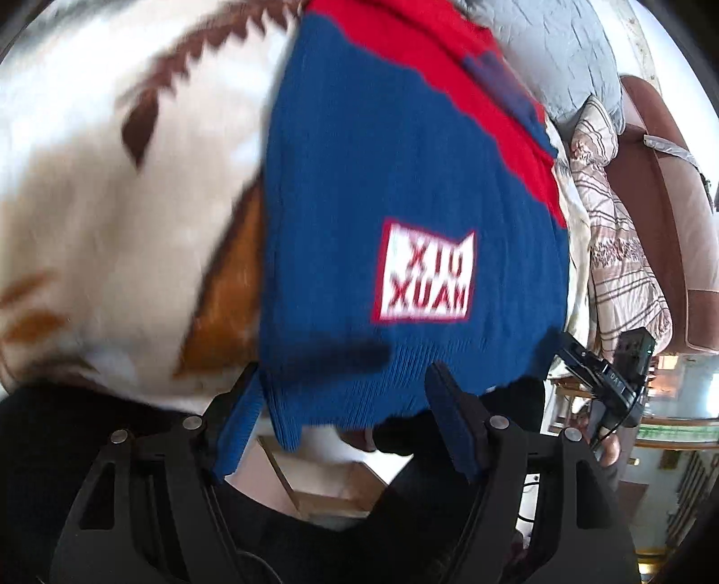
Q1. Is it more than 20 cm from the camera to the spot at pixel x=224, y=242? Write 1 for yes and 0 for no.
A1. 0

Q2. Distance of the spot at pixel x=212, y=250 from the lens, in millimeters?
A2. It's 97 mm away.

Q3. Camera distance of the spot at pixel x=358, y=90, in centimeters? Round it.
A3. Estimated at 12 cm.

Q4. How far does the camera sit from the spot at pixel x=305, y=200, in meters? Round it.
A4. Around 0.11 m.

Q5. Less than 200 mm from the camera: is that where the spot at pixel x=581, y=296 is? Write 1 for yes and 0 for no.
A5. 0

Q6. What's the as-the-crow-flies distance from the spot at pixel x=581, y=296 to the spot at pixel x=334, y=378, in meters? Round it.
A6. It comes to 0.45 m.

